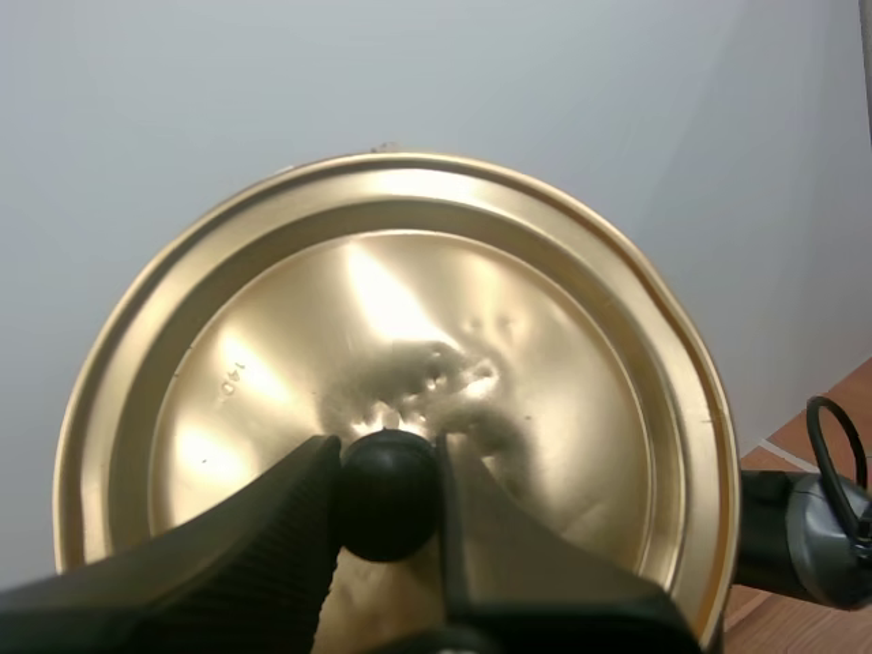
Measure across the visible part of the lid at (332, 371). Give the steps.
True size ≈ 16.2 cm
Opposite edges: (95, 344), (727, 417)
Size in pixels = √((727 − 95)² + (417 − 344)²) = 636 px
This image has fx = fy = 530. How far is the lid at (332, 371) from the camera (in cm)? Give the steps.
Distance from the camera = focal length × true size ÷ size in pixels = 530 × 16.2 ÷ 636 = 13.5 cm
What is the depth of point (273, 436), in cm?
14.2
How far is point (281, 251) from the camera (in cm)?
14.7
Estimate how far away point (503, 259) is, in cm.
14.7
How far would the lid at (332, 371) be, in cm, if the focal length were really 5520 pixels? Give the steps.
Distance from the camera = focal length × true size ÷ size in pixels = 5520 × 16.2 ÷ 636 = 140.6 cm
